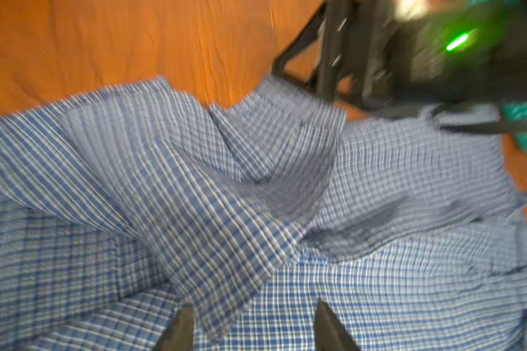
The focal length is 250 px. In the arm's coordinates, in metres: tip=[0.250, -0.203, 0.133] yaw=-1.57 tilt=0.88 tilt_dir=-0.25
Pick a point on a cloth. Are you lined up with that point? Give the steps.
Cloth: pixel (106, 206)
Going straight down, the gripper lands at: (228, 302)
Gap right in the image: about -0.084 m
Gap up in the image: about 0.059 m
Image right, in the arm's axes = (cos(yaw), sin(yaw)) = (cos(-1.57), sin(-1.57)) = (0.001, -1.000)
Image up, in the arm's axes = (-sin(yaw), cos(yaw)) = (1.000, 0.001)
Move = gap right * image right + gap up * image up = -0.084 * (0.001, -1.000) + 0.059 * (1.000, 0.001) = (0.059, 0.084) m
Target = tip + move = (0.250, -0.203) + (0.059, 0.084) = (0.309, -0.119) m
Length of the move = sqrt(0.059^2 + 0.084^2) = 0.103 m
Lined up (within 0.02 m)? 0.103 >= 0.02, so no
